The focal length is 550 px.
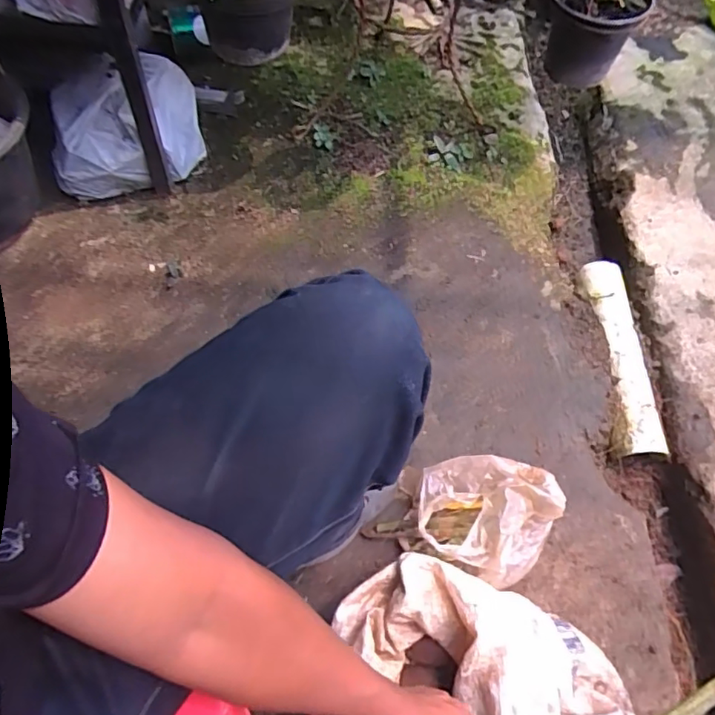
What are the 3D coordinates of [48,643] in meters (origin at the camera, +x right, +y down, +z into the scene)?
(-0.202, 0.187, 0.363)

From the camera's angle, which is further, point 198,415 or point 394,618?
point 394,618

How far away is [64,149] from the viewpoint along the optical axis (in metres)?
0.953

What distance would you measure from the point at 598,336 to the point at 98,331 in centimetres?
87.2

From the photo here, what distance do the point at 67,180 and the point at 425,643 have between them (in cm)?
95.2

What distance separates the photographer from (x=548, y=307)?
1008 millimetres

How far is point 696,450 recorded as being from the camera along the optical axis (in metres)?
0.897

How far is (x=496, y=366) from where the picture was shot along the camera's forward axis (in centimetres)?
94.3

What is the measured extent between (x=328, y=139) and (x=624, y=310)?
672mm

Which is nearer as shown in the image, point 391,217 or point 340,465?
point 340,465

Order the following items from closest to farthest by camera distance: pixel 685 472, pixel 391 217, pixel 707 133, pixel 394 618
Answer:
pixel 394 618, pixel 685 472, pixel 391 217, pixel 707 133

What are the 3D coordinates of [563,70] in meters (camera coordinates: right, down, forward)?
(0.386, -0.538, 1.041)

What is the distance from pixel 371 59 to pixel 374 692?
4.205 ft

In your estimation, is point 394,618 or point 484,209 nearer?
point 394,618

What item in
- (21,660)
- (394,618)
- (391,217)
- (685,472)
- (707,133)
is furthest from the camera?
(707,133)

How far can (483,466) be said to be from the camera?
0.782 meters

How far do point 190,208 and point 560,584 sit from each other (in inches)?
35.04

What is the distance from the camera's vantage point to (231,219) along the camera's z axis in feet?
3.439

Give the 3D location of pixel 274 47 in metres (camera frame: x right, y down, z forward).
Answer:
(-0.129, -0.481, 0.859)

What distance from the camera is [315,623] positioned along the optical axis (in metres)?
0.420

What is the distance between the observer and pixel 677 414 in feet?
3.052

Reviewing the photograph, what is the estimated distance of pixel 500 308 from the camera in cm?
100.2

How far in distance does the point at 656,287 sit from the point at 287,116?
80.9 cm
